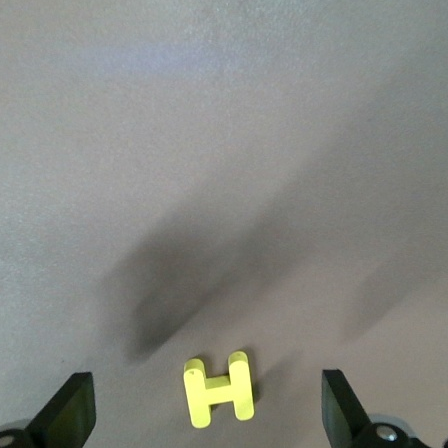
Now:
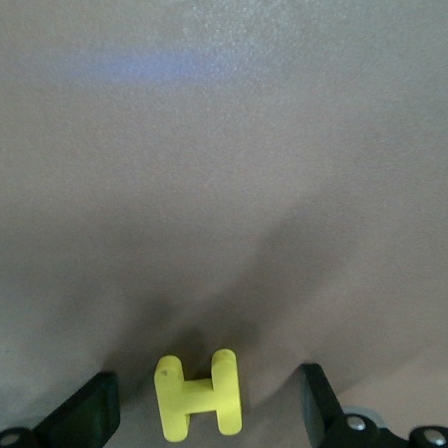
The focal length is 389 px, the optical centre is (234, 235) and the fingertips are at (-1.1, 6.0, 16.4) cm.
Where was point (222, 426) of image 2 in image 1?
[238, 413]
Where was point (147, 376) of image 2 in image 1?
[176, 375]
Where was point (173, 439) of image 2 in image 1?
[199, 425]
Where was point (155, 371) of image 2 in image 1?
[184, 371]
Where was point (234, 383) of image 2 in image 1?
[247, 378]
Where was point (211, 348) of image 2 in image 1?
[227, 350]
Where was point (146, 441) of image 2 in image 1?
[176, 428]
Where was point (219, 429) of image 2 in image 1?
[236, 416]
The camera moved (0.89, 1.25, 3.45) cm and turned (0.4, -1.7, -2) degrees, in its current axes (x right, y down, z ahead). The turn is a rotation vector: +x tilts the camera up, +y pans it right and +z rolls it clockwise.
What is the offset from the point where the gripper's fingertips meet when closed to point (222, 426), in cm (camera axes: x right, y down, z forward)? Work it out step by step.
In image 1: (238, 413)
Lens distortion: small
Corrected for the turn = (238, 413) rotated by (-0.4, 1.7, 2) degrees = (243, 417)
Shift in x = 243 − 222 = 21 px
Pixels from centre = 243 − 234 = 9 px
Depth = (focal length × move right − pixels from centre × move ahead) / shift = (389 × 0.89 − 9 × 3.45) / 21 = (346.21 − 31.05) / 21 = 315.16 / 21 = 15.0 cm
Right of the camera = (x − centre x) × depth / focal length = (222 − 234) × 15.0 / 389 = -0.5 cm
Down from the camera = (y − centre y) × depth / focal length = (426 − 235) × 15.0 / 389 = 7.4 cm
Offset = (right, down, depth) − fingertips = (-0.5, 7.4, 15.0) − (-1.1, 6.0, 16.4) = (0.6, 1.4, -1.4) cm
Between the fingers? maybe
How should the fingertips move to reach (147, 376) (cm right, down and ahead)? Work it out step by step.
In image 1: (176, 375)
Lens distortion: small
Corrected for the turn = (176, 375) rotated by (-0.4, 1.7, 2) degrees = (183, 376)
Shift in x = 183 − 147 = 36 px
Pixels from centre = 183 − 234 = -51 px
Depth = (focal length × move right − pixels from centre × move ahead) / shift = (389 × 0.89 − (-51) × 3.45) / 36 = (346.21 − (-175.95)) / 36 = 522.16 / 36 = 14.5 cm
Right of the camera = (x − centre x) × depth / focal length = (147 − 234) × 14.5 / 389 = -3.2 cm
Down from the camera = (y − centre y) × depth / focal length = (376 − 235) × 14.5 / 389 = 5.3 cm
Offset = (right, down, depth) − fingertips = (-3.2, 5.3, 14.5) − (-1.1, 6.0, 16.4) = (-2.1, -0.7, -1.9) cm
Between the fingers? maybe
